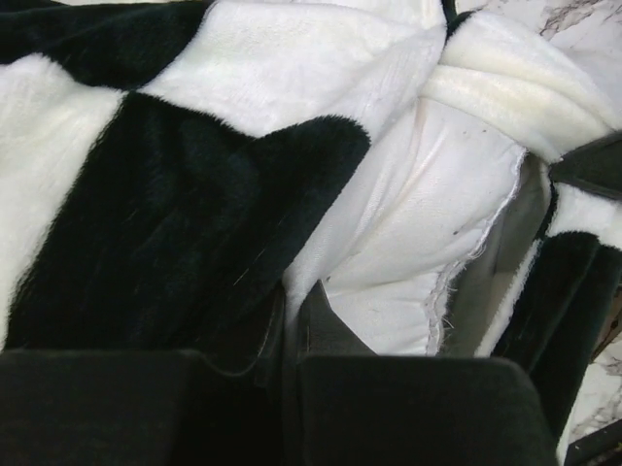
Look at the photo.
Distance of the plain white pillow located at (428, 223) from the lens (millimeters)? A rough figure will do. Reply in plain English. From the lens, the plain white pillow located at (428, 223) is about 153 millimetres away.
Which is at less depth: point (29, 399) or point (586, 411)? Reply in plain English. In the comparison between point (29, 399) and point (586, 411), the closer to the camera is point (29, 399).
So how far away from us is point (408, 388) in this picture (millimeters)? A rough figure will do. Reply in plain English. Point (408, 388) lies at roughly 32 millimetres from the camera.
